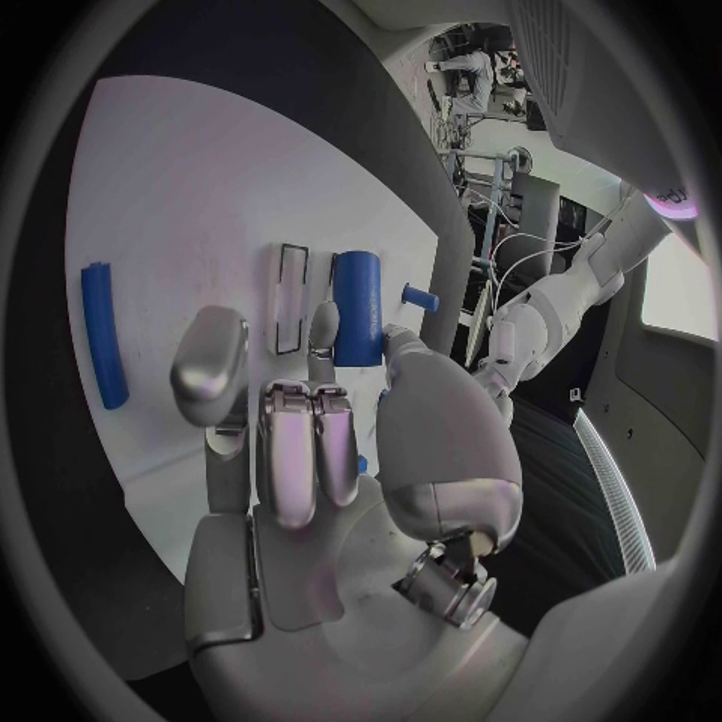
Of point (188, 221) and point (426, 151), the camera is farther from point (426, 151).
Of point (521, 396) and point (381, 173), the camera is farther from point (521, 396).
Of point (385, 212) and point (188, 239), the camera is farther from point (385, 212).
